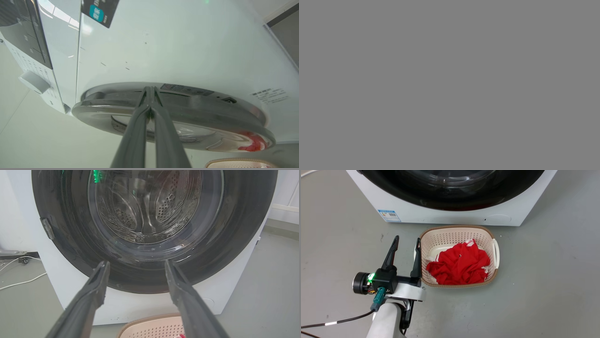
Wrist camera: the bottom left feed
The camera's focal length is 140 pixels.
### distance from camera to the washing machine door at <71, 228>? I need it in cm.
31.3 centimetres

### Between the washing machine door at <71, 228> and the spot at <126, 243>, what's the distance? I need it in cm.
15.0 centimetres

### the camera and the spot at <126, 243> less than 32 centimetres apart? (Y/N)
N

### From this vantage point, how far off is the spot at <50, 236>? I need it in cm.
29.7 centimetres

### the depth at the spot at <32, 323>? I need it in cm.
57.6 centimetres

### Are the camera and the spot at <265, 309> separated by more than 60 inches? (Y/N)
N

